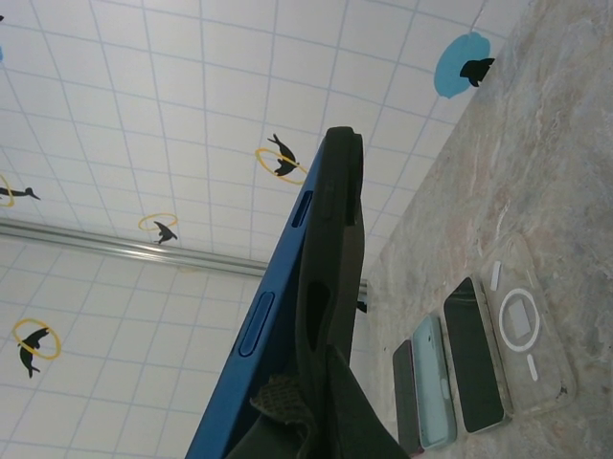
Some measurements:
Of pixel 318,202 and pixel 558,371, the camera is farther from pixel 558,371.
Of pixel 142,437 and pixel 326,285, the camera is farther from pixel 142,437.
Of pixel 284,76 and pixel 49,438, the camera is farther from pixel 49,438.
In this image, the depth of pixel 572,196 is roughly 293 millimeters.
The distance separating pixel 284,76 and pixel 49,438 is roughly 733 millimeters.
